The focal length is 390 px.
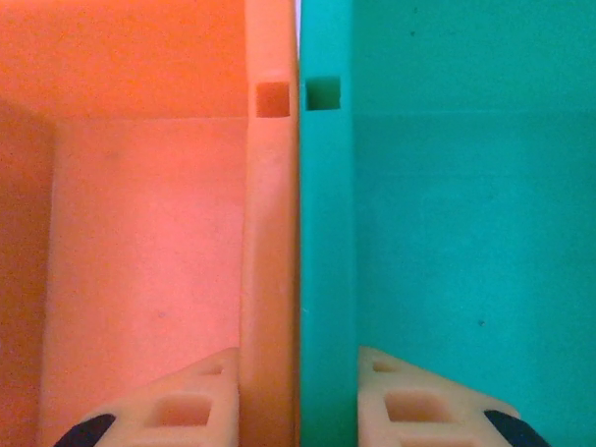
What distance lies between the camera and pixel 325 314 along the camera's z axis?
0.070 meters

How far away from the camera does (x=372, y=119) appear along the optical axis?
0.148 metres

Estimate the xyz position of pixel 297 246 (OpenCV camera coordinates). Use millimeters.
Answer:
(0, 4, 73)

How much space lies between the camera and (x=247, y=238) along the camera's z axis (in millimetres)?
74

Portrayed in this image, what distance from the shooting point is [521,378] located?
0.455 ft

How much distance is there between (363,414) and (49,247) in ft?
0.485

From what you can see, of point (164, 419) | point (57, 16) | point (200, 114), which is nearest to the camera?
point (164, 419)

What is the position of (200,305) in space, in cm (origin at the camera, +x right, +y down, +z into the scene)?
(-3.8, 3.2, 15.0)

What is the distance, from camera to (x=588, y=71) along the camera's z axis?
117 millimetres

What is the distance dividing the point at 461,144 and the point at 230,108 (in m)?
0.088

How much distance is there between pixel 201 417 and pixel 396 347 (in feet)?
0.313

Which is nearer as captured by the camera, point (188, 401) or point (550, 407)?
point (188, 401)

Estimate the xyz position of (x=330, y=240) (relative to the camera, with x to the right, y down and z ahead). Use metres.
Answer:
(0.006, 0.003, 0.071)

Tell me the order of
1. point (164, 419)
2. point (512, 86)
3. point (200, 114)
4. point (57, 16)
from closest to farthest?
1. point (164, 419)
2. point (57, 16)
3. point (512, 86)
4. point (200, 114)

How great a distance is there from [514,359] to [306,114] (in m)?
0.123

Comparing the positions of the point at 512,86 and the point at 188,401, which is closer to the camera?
the point at 188,401

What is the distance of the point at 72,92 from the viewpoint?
136 mm

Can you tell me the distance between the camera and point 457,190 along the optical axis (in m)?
0.144

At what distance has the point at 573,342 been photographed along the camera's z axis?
13.8 centimetres

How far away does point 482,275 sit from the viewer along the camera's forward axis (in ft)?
0.465

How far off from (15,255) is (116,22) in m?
0.096

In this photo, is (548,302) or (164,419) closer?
(164,419)

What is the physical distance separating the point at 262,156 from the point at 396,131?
8.8 centimetres
